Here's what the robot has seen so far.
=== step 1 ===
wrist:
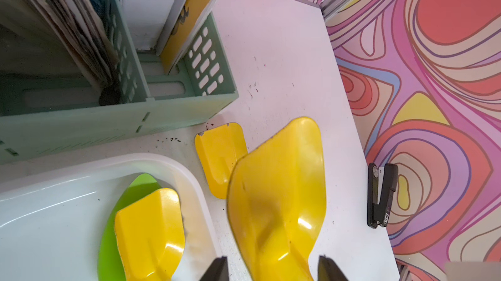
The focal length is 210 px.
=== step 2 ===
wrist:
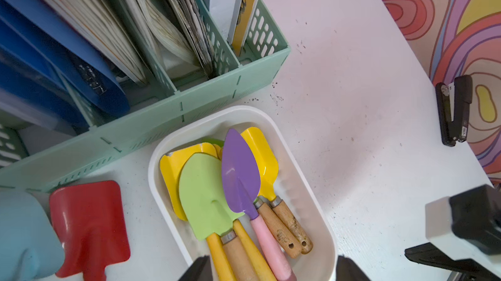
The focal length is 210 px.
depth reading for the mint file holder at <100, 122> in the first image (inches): 6.0
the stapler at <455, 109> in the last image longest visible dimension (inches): 5.6
